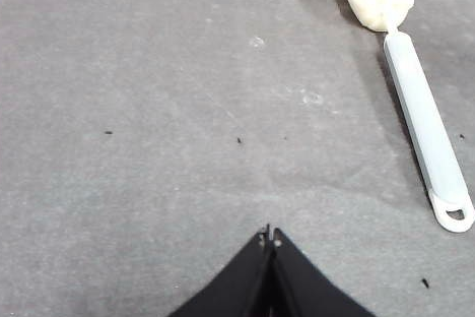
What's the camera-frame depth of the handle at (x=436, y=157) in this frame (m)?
about 0.263m
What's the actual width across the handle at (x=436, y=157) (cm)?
about 2.0cm
